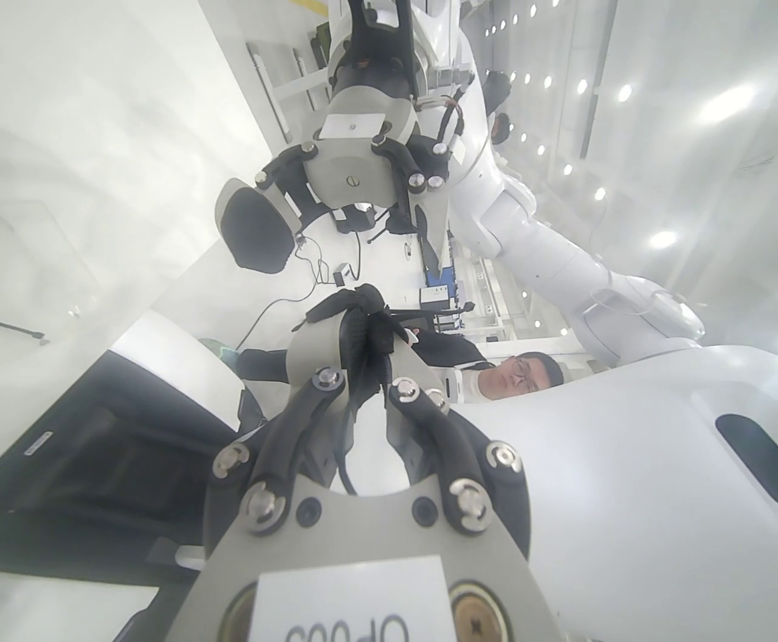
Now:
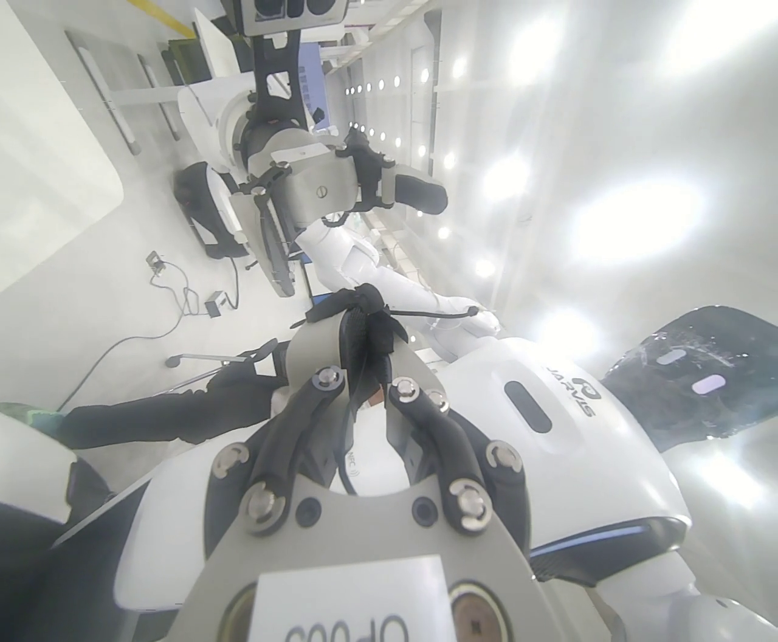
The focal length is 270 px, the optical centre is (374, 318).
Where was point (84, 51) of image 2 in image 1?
[257, 57]
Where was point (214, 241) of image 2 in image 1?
[343, 217]
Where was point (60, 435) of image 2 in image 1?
[236, 368]
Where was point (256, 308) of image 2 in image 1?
[373, 280]
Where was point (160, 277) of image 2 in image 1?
[302, 250]
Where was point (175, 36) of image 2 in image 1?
[321, 20]
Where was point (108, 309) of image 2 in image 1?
[267, 275]
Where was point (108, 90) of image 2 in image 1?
[271, 88]
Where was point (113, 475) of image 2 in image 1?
[265, 403]
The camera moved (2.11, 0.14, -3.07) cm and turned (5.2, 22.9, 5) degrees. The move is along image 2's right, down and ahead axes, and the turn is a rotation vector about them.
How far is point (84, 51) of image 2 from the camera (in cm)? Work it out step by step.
Match in image 1: (257, 57)
Lens distortion: small
Without the rotation = (257, 57) rotated by (-5.2, -22.9, -5) degrees = (82, 45)
Shift in y = 45 - 51 = -6 px, too small to triangulate
Depth by eye: about 132.5 cm
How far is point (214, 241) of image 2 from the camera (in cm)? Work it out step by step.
Match in image 1: (343, 217)
Lens distortion: small
Without the rotation = (343, 217) rotated by (-5.2, -22.9, -5) degrees = (215, 240)
Shift in x = 215 - 214 = 1 px, too small to triangulate
Depth by eye: about 216.4 cm
